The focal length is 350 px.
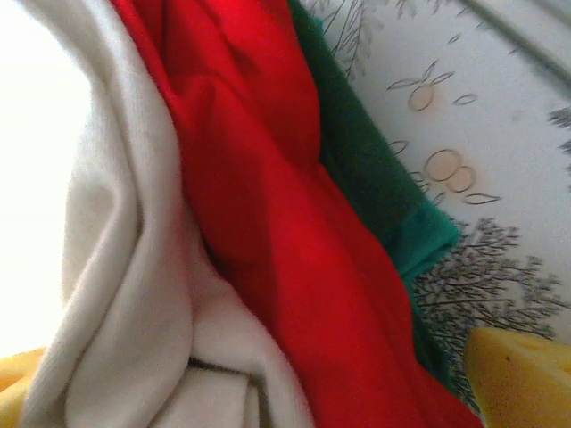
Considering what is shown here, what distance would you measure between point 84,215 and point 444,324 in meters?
0.105

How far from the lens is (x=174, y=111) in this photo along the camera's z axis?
0.071 metres

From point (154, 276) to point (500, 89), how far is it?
10.7 cm

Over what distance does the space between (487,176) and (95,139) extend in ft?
0.340

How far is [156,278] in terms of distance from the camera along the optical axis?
0.064m

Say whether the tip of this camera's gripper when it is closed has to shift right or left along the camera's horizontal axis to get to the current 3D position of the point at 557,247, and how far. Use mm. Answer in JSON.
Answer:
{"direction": "right", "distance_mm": 70}

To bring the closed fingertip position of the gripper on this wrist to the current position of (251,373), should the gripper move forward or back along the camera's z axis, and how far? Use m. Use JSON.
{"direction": "back", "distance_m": 0.028}

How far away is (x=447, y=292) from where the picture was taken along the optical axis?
0.110m

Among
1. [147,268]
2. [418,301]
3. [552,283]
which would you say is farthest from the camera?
[418,301]

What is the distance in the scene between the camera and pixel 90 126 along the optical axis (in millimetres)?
66

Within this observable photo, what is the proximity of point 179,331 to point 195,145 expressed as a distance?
0.038 metres

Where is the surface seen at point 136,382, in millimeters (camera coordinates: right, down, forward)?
(-27, 30, 62)

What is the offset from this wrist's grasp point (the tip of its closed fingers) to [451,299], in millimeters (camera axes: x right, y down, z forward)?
(50, -9, 15)

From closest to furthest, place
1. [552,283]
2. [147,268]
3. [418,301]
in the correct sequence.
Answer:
[147,268] → [552,283] → [418,301]

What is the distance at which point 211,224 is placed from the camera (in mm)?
75

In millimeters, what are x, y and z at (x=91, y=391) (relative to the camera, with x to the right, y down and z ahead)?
(-35, 32, 61)

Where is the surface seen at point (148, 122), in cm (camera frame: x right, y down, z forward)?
(-2.7, -1.8, 6.7)

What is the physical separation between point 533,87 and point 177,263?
0.343 ft

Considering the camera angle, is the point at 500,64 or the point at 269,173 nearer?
the point at 269,173

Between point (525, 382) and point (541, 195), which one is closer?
point (525, 382)

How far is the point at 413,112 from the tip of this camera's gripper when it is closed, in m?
0.087

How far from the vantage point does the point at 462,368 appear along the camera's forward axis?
0.106 m

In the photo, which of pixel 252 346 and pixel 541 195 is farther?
pixel 541 195

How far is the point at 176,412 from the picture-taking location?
61 millimetres

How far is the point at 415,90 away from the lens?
0.391 feet

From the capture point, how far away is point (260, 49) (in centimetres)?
8.5

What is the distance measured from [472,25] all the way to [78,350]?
0.438 feet
